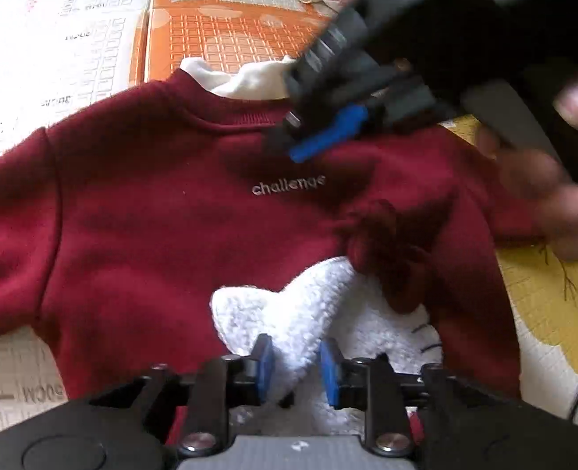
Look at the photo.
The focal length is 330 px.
Which is farther out, the spot at column 187, row 53 or the spot at column 392, row 239?
spot at column 187, row 53
How far does the camera sit from the spot at column 115, row 373? Report lengths in millimeters.
133
From where this photo was taken, how far away is the spot at column 566, row 350? Report lengths in millimeters.
264
How far does the camera sit from the spot at column 196, row 231? Report lengths in millimeters.
184
how far away is the spot at column 147, row 244 from the camera in this shot
Report lengths in millimeters.
170
Where along the depth axis is the spot at column 204, row 76, counting from the camera? Report lengths in millimeters.
215
